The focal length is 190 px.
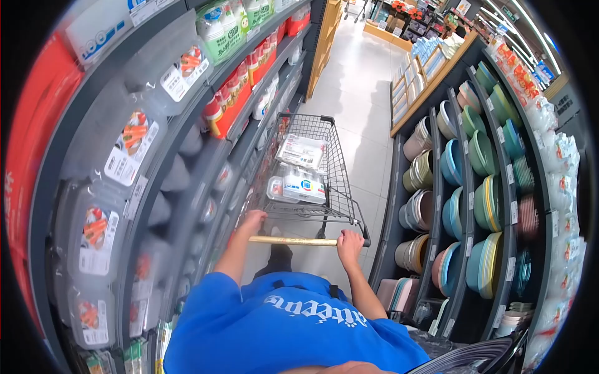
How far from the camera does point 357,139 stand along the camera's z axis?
6.600 feet

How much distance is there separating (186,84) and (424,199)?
168.2 cm

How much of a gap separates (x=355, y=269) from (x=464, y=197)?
0.874 meters

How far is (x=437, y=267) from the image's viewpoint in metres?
0.932

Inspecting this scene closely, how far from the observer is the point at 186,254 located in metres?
0.757

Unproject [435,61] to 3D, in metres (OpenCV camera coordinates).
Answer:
(1.294, -1.255, 1.123)

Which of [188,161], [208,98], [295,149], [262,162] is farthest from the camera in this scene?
[262,162]

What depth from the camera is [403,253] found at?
4.627 feet

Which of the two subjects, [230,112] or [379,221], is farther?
[379,221]

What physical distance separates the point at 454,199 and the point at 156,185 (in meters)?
1.478

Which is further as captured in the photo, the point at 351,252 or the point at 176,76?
the point at 351,252

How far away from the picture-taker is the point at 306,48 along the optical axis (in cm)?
133.4

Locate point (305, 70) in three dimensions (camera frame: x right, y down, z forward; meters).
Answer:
(0.078, -1.202, 1.597)

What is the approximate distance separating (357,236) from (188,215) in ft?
2.284

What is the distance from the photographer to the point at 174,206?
2.099 feet

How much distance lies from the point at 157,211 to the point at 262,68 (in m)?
0.749

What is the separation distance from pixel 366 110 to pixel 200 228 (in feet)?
7.530

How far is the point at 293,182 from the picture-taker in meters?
1.159

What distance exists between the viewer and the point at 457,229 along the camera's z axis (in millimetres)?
852

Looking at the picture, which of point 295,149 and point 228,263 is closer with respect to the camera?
point 228,263

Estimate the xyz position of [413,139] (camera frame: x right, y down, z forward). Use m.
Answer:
(1.176, -0.554, 1.637)

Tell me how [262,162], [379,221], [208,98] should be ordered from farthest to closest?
[379,221] → [262,162] → [208,98]

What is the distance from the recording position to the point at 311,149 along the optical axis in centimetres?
127.7
